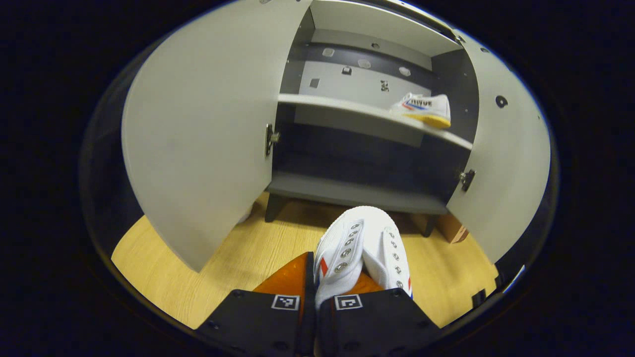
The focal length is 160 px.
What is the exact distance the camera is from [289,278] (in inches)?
3.25

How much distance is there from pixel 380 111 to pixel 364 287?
25.4 cm

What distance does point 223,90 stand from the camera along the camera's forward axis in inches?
4.30

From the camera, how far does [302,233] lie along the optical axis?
34.3 cm

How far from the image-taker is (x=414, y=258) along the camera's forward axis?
280 millimetres

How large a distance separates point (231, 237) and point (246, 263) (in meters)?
0.079

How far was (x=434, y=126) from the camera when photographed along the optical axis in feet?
0.691

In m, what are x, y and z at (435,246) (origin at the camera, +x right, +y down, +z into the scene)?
(0.328, 0.206, 0.310)

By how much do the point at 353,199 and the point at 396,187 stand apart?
144mm

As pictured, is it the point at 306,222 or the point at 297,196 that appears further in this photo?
the point at 306,222

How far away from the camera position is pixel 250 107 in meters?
0.167

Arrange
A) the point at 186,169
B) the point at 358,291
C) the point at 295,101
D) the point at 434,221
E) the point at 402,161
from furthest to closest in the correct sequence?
the point at 402,161 → the point at 434,221 → the point at 295,101 → the point at 186,169 → the point at 358,291

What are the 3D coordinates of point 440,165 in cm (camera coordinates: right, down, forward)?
(35.8, -5.1, 35.4)

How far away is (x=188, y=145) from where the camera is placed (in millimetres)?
92

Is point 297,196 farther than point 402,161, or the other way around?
point 402,161

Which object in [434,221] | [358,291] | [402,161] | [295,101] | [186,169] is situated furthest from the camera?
[402,161]

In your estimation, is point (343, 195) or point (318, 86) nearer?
point (343, 195)

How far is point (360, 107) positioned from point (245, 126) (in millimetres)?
169

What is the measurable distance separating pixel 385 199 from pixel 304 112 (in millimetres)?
355

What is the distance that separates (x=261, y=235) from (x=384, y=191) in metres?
0.288

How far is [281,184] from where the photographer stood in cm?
29.1

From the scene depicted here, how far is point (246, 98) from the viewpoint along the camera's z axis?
5.99 inches

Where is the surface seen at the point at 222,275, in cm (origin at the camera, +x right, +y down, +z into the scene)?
(-16.9, 19.1, 19.6)
